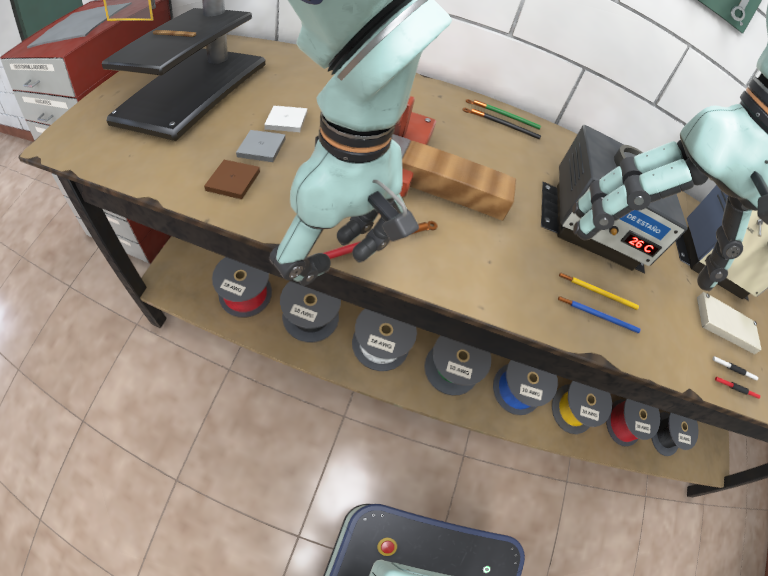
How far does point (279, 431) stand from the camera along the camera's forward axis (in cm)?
115.8

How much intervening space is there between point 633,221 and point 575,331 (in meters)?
0.217

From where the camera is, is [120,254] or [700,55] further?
[120,254]

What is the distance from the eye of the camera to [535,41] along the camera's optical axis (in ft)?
2.487

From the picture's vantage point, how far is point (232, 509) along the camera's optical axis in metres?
0.998

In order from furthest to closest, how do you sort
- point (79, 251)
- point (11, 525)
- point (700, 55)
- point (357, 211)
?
point (79, 251), point (11, 525), point (700, 55), point (357, 211)

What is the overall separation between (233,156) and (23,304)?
141.6 centimetres

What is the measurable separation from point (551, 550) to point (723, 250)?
4.021ft

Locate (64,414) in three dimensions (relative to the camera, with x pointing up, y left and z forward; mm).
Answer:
(-450, 1137, 1013)

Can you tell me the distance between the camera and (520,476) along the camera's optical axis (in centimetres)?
118.5

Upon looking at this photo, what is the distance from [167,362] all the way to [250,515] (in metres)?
0.591

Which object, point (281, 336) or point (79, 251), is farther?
point (79, 251)

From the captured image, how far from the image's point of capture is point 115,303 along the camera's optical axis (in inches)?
50.22

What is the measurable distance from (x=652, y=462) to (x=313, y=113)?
58.05 inches

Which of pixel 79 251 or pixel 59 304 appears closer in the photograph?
pixel 59 304

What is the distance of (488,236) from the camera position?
0.637 m

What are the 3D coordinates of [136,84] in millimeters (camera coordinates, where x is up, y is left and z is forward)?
(516, 628, 759)

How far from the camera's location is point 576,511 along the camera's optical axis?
44.43 inches

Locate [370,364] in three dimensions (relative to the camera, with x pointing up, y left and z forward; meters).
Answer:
(-0.217, 0.038, 1.094)

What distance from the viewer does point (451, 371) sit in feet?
3.335

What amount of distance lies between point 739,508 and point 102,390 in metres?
2.863

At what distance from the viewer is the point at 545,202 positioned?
2.331 feet

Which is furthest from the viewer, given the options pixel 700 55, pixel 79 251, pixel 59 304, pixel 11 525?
pixel 79 251
